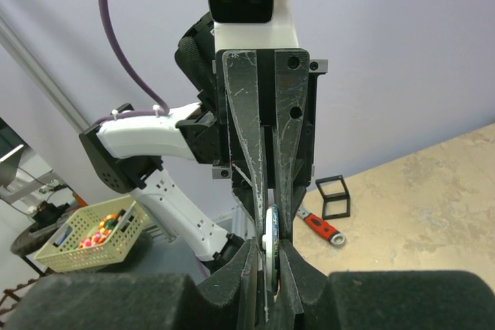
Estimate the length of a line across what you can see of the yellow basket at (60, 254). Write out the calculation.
Actual size ~ 33.4 cm
Edges: (38, 251), (148, 222)
Size in the image = sqrt((148 - 38)**2 + (251 - 222)**2) = 114 px
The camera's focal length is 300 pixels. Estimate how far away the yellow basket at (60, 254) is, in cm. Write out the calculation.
Depth = focal length * actual size / size in the image = 300 * 33.4 / 114 = 87.9 cm
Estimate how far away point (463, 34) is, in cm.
68.3
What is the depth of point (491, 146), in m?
0.72
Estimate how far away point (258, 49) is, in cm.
20.8
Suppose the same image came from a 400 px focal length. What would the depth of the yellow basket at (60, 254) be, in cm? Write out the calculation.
Depth = focal length * actual size / size in the image = 400 * 33.4 / 114 = 117.2 cm
